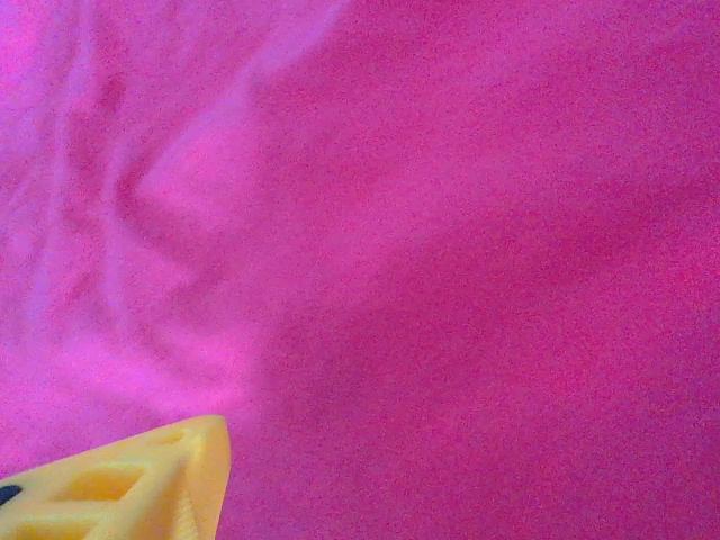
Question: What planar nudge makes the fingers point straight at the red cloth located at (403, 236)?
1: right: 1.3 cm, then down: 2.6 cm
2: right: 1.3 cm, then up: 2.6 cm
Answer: 2

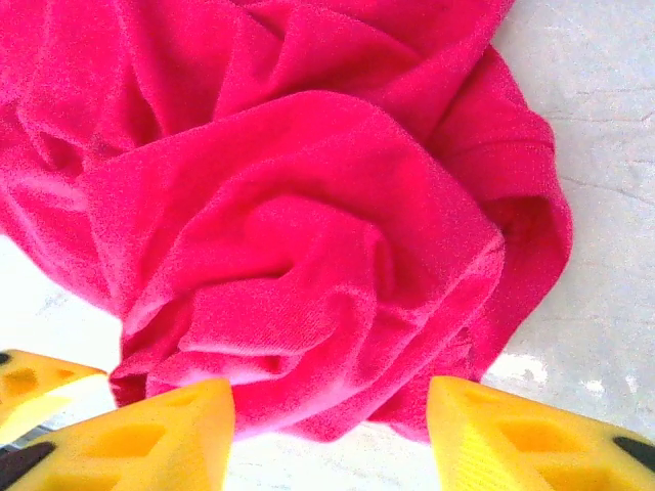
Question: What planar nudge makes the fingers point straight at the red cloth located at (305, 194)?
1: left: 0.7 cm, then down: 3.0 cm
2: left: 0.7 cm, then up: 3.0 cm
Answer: 2

